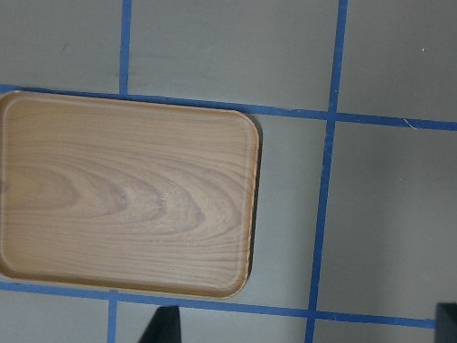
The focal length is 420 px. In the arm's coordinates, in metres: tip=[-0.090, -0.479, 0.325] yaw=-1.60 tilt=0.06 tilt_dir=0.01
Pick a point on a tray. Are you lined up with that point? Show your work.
Tray: at (118, 194)
Going straight down, the gripper lands at: (286, 197)
Error right in the picture ≈ -0.199 m
Error up in the picture ≈ 0.008 m
Picture right, in the arm's axes = (cos(yaw), sin(yaw)) = (cos(-1.60), sin(-1.60)) = (-0.029, -1.000)
Picture up, in the arm's axes = (-sin(yaw), cos(yaw)) = (1.000, -0.029)
Move = error right * picture right + error up * picture up = -0.199 * (-0.029, -1.000) + 0.008 * (1.000, -0.029) = (0.014, 0.199) m
Goal = tip + move = (-0.090, -0.479) + (0.014, 0.199) = (-0.076, -0.280) m
Distance to move = sqrt(0.014^2 + 0.199^2) = 0.199 m
Lined up (within 0.02 m)? 0.199 >= 0.02, so no
